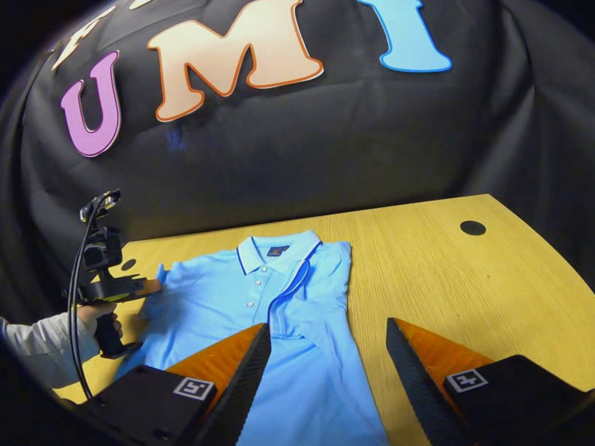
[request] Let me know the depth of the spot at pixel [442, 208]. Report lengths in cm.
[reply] 47.0 cm
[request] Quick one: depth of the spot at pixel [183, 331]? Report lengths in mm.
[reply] 312 mm
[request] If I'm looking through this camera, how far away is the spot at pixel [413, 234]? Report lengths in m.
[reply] 0.412 m
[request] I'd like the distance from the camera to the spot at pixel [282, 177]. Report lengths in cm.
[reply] 49.9 cm
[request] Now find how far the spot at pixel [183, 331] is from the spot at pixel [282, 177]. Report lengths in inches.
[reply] 15.4 in
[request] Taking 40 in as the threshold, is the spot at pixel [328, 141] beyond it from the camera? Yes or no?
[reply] no
